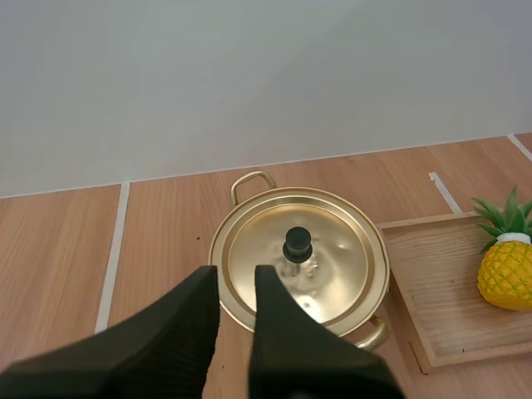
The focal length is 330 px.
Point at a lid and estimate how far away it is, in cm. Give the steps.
Position in the image: (341, 258)
Edge pixels: (213, 240), (386, 289)
Apparent size = sqrt((386 - 213)^2 + (289 - 240)^2) = 180 px
True size ≈ 16.8 cm
Depth = focal length * true size / apparent size = 330 * 16.8 / 180 = 30.8 cm
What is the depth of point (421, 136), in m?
0.50
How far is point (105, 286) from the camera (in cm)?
37.4
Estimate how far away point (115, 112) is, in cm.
39.1
